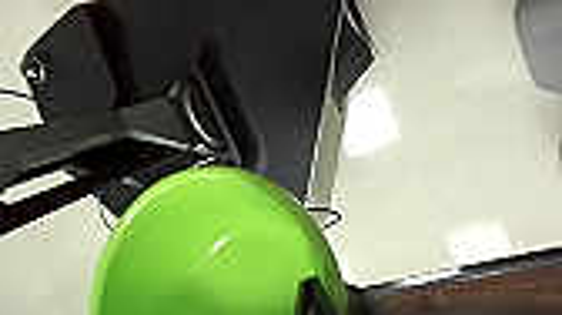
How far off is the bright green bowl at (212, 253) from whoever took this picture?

19.8 cm or so.

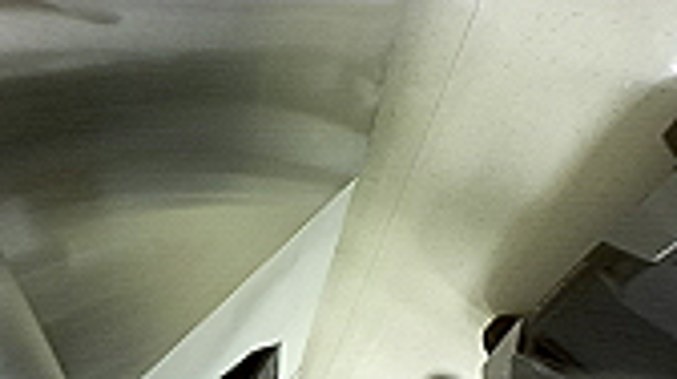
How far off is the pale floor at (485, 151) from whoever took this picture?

78.0 cm or so.

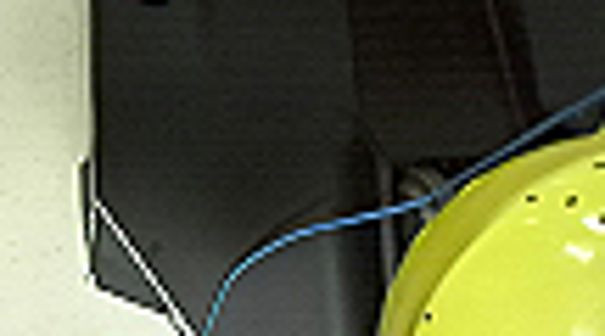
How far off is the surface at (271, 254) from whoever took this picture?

41.5 cm or so.

